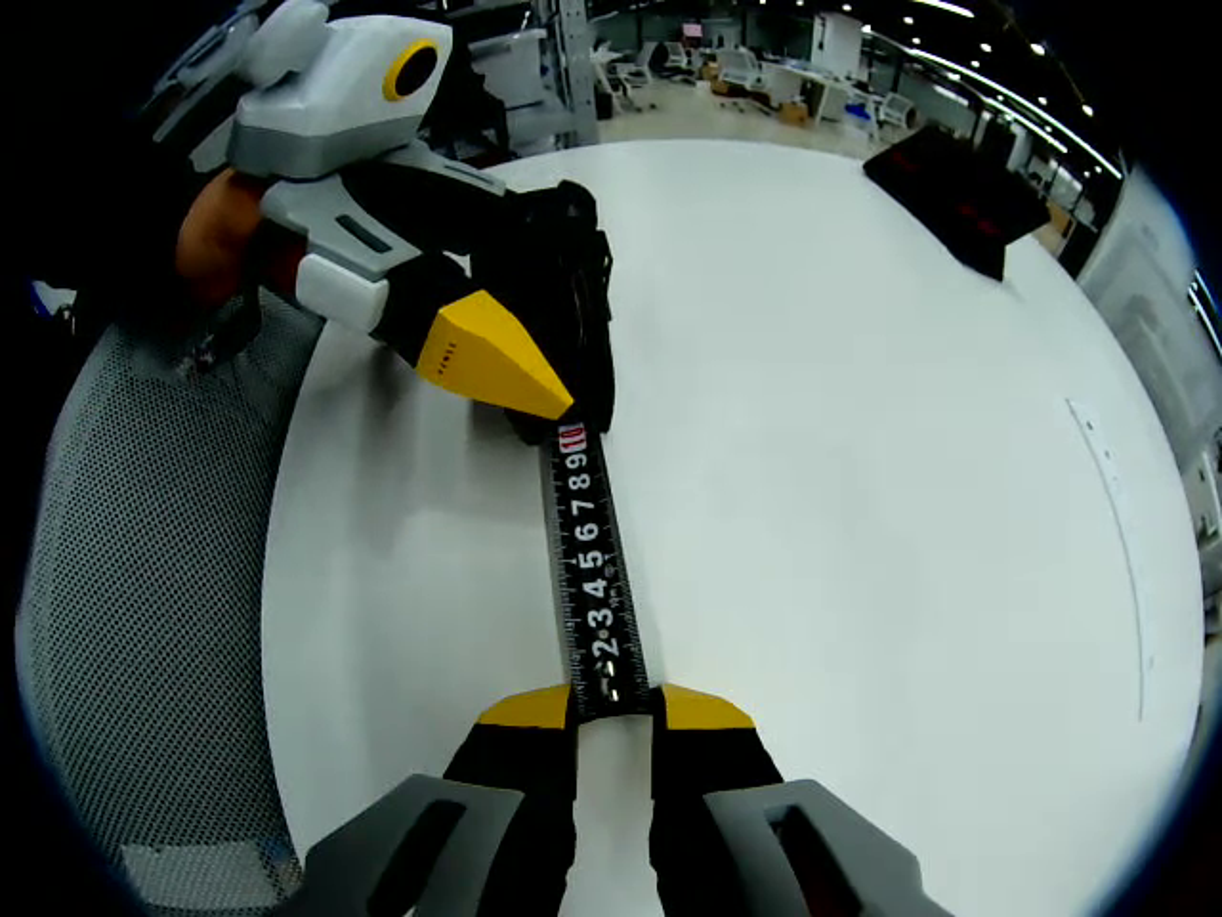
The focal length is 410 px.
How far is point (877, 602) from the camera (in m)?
0.127
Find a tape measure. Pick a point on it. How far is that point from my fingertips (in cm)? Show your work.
Where the fingertips would meet: pixel (626, 668), depth ≈ 12.5 cm
Tape measure: pixel (608, 679), depth ≈ 10.9 cm
Forward = object depth - fingertip depth = 10.9 - 12.5 = -1.6 cm
Right of the fingertips ≈ -0.6 cm
Down from the fingertips ≈ -0.5 cm
Straight-line distance = √(forward² + right² + down²) = √((-1.6)² + (-0.6)² + (-0.5)²) = 1.8 cm
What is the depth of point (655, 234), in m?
0.222
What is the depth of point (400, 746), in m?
0.117
